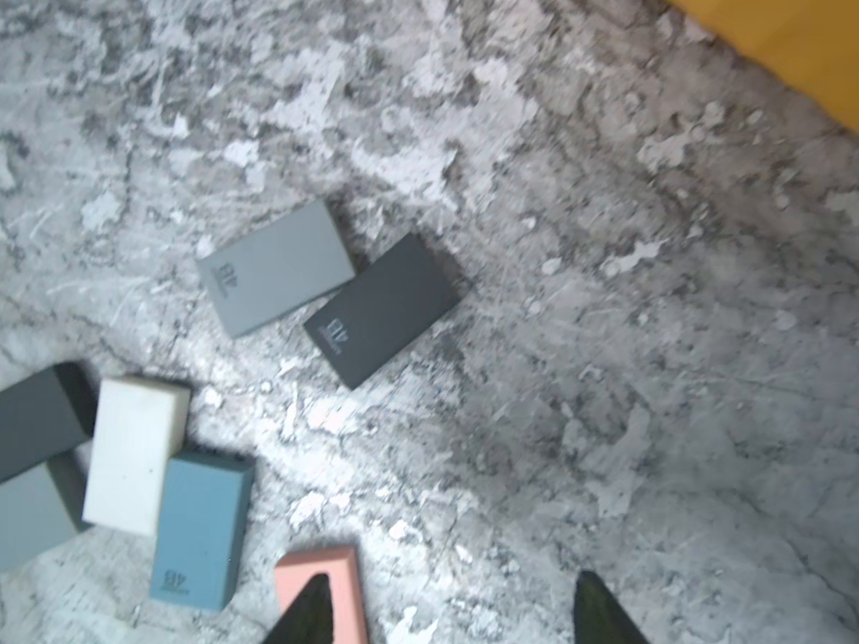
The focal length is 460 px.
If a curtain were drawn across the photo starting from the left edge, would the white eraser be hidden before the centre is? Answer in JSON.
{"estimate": "yes"}
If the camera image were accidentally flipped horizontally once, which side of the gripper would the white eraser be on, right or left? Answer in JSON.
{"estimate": "right"}
